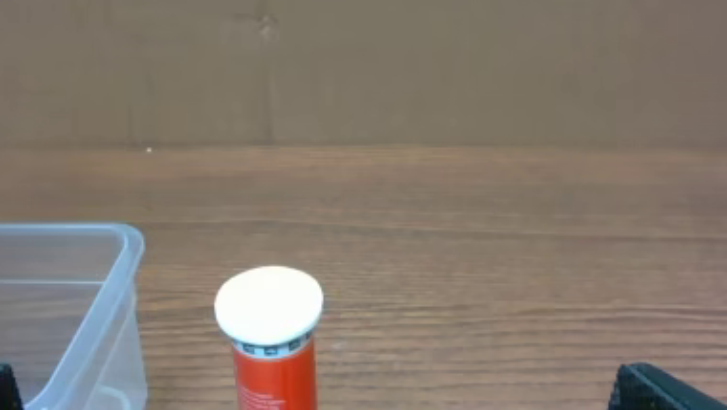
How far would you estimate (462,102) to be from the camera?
61.0 cm

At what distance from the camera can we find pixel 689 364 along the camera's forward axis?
14.52 inches

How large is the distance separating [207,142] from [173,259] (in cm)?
20.9

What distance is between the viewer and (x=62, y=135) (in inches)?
24.88

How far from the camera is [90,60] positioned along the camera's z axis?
591mm

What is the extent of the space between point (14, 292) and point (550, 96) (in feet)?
1.60

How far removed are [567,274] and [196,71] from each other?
386 mm

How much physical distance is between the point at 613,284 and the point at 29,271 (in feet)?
1.19

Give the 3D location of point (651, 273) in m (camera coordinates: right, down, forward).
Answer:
(0.195, 0.046, 0.446)

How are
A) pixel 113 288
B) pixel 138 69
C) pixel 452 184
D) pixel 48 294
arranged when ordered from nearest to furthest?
pixel 113 288
pixel 48 294
pixel 452 184
pixel 138 69

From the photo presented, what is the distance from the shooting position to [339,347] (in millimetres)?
376

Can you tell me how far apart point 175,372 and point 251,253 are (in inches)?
4.98

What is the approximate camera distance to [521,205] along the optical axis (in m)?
0.53

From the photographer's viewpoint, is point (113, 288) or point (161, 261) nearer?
point (113, 288)

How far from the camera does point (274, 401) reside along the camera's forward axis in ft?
0.66

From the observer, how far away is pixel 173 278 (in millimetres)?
434

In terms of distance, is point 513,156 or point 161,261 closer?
point 161,261

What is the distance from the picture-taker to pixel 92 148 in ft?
2.08

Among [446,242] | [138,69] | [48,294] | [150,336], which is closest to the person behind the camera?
[48,294]

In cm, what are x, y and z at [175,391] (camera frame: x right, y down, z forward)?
(-10.5, 10.4, 34.3)

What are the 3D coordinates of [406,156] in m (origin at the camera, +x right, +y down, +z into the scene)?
(0.041, -0.048, 0.613)

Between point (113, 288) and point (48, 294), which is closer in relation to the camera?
point (113, 288)

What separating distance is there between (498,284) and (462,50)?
0.25 meters
